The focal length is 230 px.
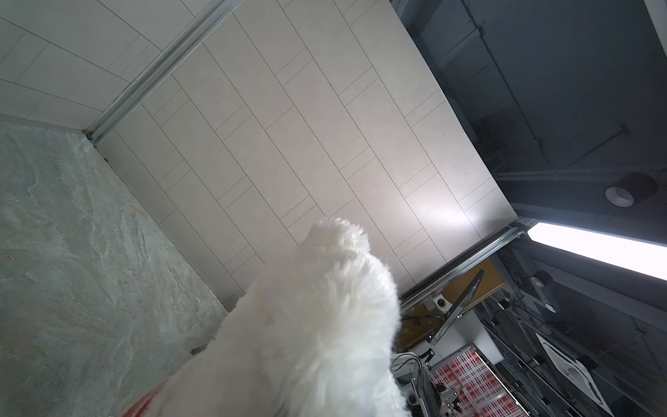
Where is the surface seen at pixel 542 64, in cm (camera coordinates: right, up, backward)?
(202.3, 135.2, -213.3)

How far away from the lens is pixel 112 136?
0.748 meters

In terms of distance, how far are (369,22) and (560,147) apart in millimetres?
2901

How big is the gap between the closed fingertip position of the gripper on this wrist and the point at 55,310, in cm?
56.3

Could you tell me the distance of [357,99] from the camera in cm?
71.7

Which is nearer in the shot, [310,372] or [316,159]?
[310,372]

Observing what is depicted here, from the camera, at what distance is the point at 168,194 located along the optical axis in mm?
776

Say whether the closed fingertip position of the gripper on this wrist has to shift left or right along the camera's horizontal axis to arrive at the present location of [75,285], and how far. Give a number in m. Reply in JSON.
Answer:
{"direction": "left", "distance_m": 0.477}

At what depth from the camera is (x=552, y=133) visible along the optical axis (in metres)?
2.392

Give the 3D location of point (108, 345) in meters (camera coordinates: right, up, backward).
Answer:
(-0.402, -0.217, -0.438)

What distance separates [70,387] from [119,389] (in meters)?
0.070

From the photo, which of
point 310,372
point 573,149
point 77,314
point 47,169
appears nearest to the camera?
point 310,372

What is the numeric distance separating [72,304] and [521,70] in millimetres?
3477

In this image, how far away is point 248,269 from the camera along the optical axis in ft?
2.664

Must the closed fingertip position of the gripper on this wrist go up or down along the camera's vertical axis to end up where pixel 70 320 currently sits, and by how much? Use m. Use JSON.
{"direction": "down", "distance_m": 0.111}

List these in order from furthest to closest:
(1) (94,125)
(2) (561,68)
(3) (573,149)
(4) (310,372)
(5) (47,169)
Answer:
(3) (573,149), (2) (561,68), (1) (94,125), (5) (47,169), (4) (310,372)

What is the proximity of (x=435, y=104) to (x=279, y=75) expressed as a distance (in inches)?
19.10

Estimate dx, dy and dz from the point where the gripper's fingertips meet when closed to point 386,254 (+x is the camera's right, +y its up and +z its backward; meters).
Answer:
(0.221, -0.053, -0.699)

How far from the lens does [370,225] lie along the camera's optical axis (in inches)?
30.71

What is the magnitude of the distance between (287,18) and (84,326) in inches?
33.40

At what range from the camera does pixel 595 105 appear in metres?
1.938

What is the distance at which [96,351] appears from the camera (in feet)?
1.370

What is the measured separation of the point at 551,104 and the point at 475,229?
250.6 centimetres

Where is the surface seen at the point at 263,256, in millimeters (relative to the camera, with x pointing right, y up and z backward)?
(-203, -110, -804)

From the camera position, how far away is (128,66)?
644 millimetres

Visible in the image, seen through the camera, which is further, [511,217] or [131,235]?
[511,217]

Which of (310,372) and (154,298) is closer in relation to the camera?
(310,372)
